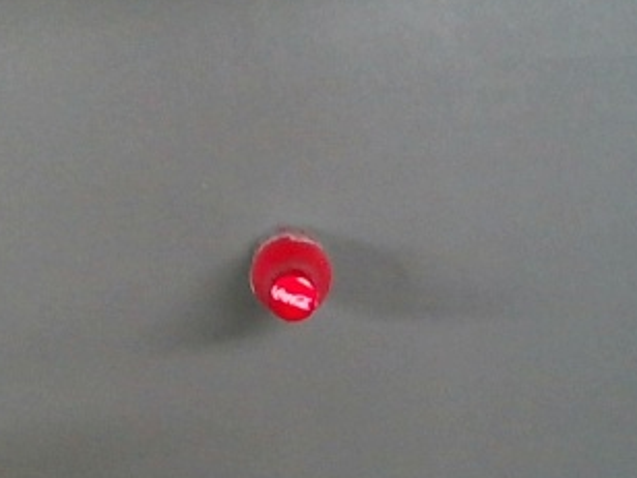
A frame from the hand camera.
Query: How far is the spot at [489, 137] from where the picture was taken? No need to be exact.
Result: about 0.61 meters
Query: what is distance of the spot at [358, 375] to the camera
No need to be exact.
Result: about 0.63 meters
Query: How far is the spot at [489, 137] to the spot at [201, 69]? No need to be exact.
Result: about 0.22 meters
Query: Estimate the camera's range to the spot at [348, 352]. No need to be exact.
Result: about 0.62 meters
Query: Work out how far the spot at [269, 40] is from the camera's viewpoint. No need to be exact.
Result: about 0.59 meters
Query: Please give distance of the spot at [230, 247] from the spot at [222, 61]. No need to be exact.
Result: about 0.14 meters
Query: Compute the depth of the spot at [222, 61] in camera coordinates. No need to be exact.
Result: about 0.59 meters
